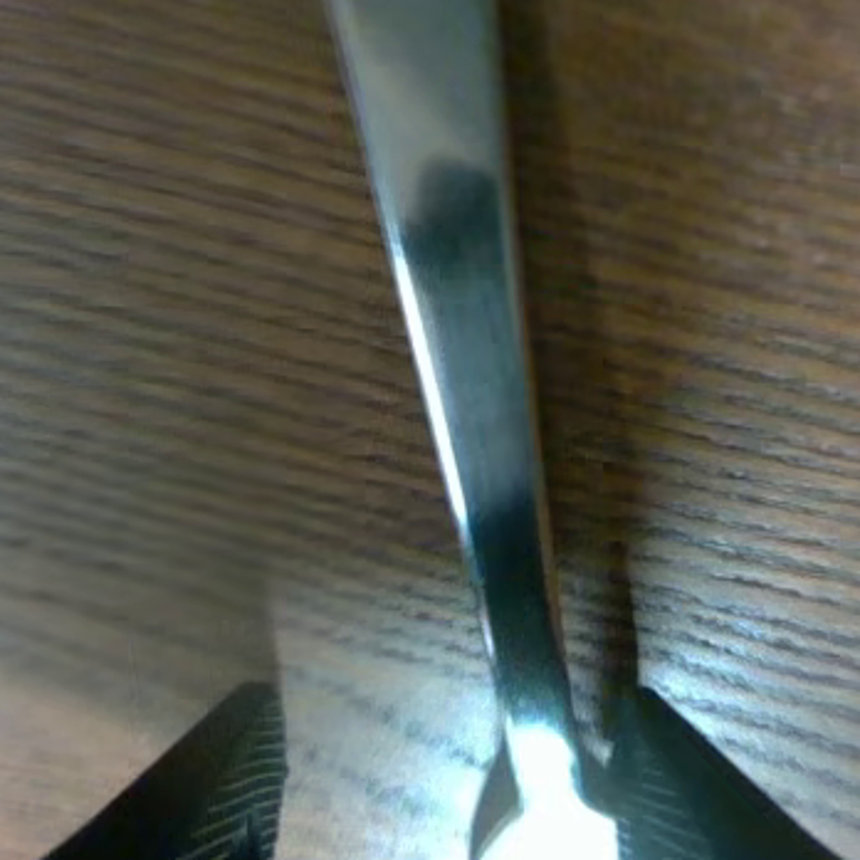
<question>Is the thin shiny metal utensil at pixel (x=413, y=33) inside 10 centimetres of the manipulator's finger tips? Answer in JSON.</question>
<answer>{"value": true}</answer>
